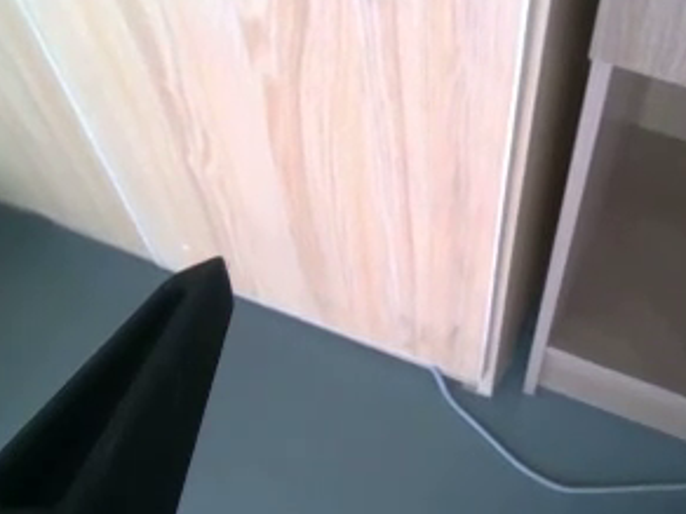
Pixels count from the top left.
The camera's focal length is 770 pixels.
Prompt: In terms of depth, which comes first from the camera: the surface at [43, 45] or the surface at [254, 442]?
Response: The surface at [43, 45].

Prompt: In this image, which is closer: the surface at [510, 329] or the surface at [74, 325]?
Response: The surface at [510, 329].

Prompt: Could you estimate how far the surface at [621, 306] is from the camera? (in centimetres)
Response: 91.5 centimetres.

